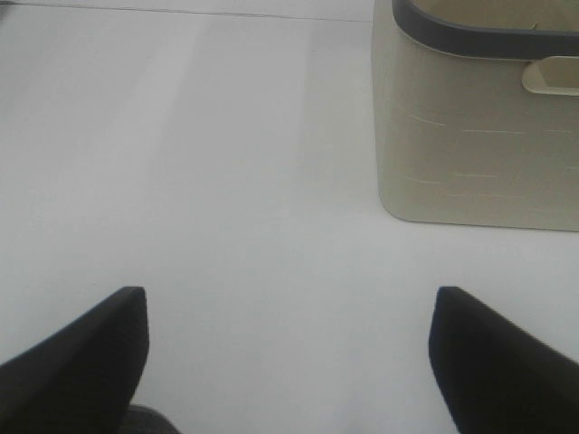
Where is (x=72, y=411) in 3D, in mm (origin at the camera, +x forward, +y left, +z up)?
(81, 39, -38)

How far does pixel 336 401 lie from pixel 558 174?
0.806 ft

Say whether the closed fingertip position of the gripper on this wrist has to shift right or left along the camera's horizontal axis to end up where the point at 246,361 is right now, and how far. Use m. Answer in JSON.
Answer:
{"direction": "left", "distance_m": 0.034}

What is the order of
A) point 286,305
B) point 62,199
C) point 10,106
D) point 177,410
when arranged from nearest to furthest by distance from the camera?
point 177,410 < point 286,305 < point 62,199 < point 10,106

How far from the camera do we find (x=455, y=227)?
429 mm

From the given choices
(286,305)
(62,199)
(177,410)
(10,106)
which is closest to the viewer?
(177,410)

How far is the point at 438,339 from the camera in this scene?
116 millimetres

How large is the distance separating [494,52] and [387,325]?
0.709 ft

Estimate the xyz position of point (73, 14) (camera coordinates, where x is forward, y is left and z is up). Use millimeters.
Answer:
(691, 326, 283)

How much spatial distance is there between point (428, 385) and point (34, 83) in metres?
0.568

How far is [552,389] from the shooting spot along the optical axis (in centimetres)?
7.3

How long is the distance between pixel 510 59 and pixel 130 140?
0.391 meters

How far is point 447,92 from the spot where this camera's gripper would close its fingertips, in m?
0.241

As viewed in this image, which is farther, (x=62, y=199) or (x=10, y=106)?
(x=10, y=106)

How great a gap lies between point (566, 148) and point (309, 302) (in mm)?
229

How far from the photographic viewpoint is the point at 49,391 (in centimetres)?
7.3

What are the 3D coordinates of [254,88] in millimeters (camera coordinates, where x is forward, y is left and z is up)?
(570, 44, 142)

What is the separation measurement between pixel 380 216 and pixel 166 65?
35.7cm

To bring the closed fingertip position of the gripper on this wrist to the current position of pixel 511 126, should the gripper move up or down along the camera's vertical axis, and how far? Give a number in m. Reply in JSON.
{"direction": "up", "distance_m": 0.085}

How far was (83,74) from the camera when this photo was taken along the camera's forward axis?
59.0 centimetres

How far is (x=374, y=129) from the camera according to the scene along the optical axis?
20.19 inches

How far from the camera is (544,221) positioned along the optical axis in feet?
1.356

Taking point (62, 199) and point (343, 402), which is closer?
point (343, 402)

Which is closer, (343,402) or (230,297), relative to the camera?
(343,402)

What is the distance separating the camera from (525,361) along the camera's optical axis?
0.270 ft

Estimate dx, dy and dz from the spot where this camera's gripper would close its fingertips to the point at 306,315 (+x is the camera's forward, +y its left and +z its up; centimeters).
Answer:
(25.4, -1.4, -6.3)

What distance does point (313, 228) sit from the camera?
43.1 cm
